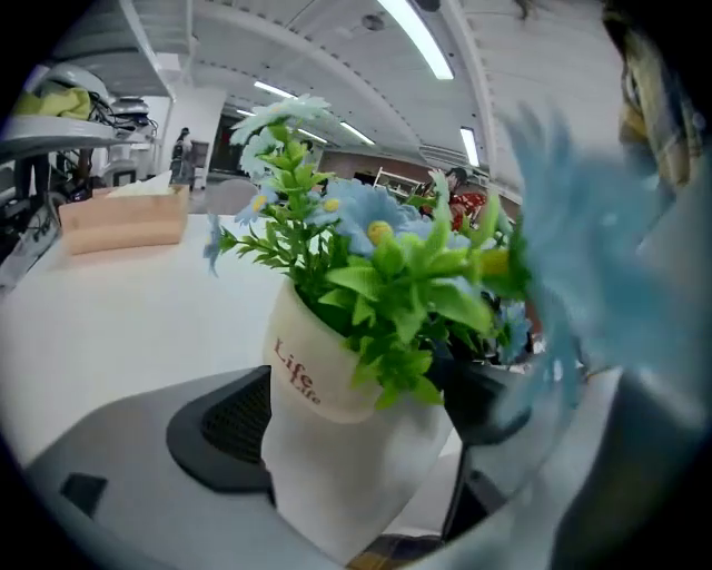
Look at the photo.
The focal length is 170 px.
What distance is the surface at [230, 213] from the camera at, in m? About 0.808 m
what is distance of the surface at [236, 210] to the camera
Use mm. About 822 mm
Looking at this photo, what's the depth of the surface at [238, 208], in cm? About 82.6 cm
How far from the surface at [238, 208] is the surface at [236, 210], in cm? About 1.9 cm
